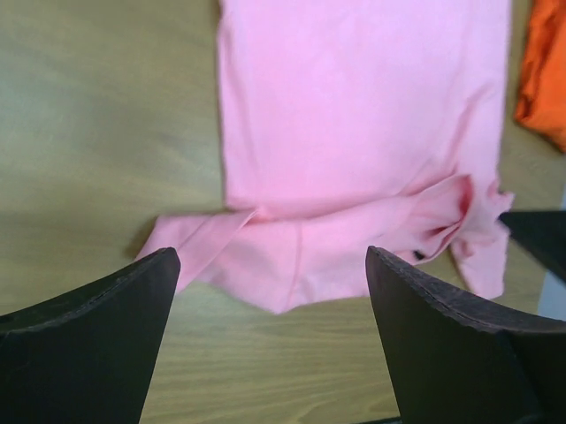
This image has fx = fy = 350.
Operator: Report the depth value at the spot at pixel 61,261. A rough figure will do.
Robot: Approximately 9 in
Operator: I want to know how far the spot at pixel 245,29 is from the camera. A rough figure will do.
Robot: Approximately 11 in
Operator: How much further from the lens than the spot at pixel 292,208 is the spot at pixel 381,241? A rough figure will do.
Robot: Approximately 2 in
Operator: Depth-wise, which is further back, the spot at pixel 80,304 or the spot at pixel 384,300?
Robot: The spot at pixel 384,300
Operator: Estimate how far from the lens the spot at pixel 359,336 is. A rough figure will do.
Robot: Approximately 15 in
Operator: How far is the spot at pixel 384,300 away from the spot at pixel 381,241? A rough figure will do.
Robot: Approximately 10 in
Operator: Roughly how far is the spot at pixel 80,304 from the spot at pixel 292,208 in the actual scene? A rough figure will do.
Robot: Approximately 10 in
